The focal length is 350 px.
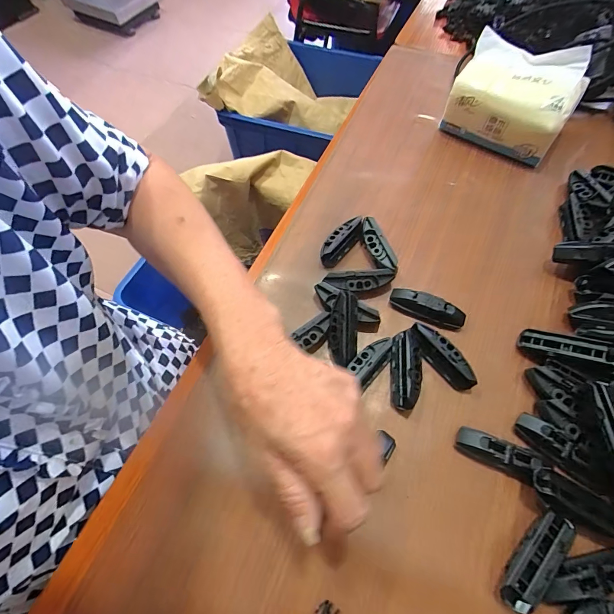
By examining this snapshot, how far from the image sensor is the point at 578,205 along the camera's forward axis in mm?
382

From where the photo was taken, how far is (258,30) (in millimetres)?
1087

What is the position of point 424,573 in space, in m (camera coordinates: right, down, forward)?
(0.085, 0.193, 0.251)

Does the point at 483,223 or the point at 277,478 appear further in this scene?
the point at 483,223

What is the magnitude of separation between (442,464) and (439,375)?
7.6 centimetres

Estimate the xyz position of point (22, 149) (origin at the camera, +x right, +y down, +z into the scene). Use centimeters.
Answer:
(-16.9, -9.4, 20.5)

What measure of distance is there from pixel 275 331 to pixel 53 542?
0.829 feet

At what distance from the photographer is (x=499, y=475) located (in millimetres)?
281

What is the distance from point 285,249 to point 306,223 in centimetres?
4.5

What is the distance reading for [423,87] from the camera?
520 millimetres

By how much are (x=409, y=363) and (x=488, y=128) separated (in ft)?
1.079

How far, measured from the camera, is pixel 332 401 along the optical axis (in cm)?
21.5

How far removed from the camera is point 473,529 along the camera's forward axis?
0.263 metres

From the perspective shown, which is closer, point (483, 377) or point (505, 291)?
point (483, 377)

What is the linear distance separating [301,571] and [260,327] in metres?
0.185

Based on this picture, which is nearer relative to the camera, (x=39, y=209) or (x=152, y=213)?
(x=39, y=209)

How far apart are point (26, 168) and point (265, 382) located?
0.200 meters

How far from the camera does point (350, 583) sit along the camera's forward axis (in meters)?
0.251

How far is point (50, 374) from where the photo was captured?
0.245m

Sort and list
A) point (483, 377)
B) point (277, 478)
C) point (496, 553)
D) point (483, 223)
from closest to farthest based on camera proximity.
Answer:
point (277, 478) → point (496, 553) → point (483, 377) → point (483, 223)

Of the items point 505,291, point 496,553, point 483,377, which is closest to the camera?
point 496,553

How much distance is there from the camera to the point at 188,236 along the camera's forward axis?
0.872 feet

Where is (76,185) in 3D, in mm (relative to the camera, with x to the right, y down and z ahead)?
(-160, -85, 239)
